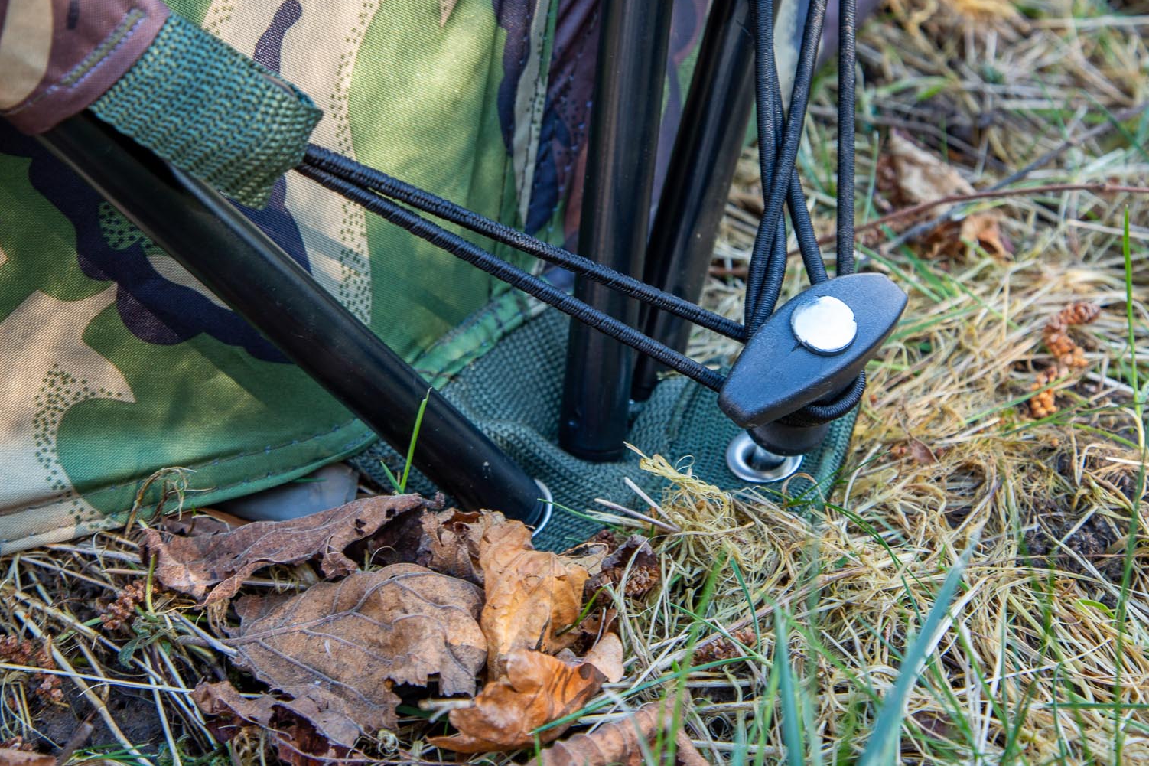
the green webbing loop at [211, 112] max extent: 5.0 centimeters
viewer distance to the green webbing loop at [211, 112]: 39.9 centimeters
